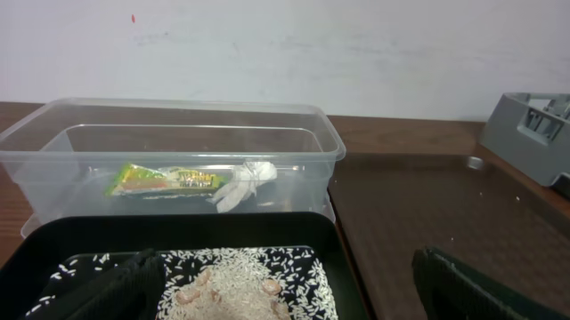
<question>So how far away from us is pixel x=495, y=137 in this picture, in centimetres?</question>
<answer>Depth: 53.5 cm.</answer>
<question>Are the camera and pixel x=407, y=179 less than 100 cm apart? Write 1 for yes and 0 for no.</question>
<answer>1</answer>
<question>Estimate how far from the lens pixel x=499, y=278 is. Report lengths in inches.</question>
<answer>About 11.4 in.</answer>
